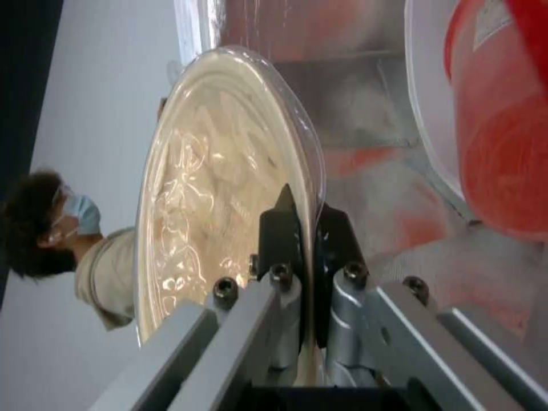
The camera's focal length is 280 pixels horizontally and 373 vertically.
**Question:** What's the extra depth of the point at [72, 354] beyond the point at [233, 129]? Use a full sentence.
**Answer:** The camera's distance to the point at [72, 354] is greater than its distance to the point at [233, 129] by 2373 mm.

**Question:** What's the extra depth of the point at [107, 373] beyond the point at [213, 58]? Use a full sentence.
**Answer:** The camera's distance to the point at [107, 373] is greater than its distance to the point at [213, 58] by 2330 mm.

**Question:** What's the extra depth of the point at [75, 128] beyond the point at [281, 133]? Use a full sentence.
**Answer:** The camera's distance to the point at [75, 128] is greater than its distance to the point at [281, 133] by 3048 mm.

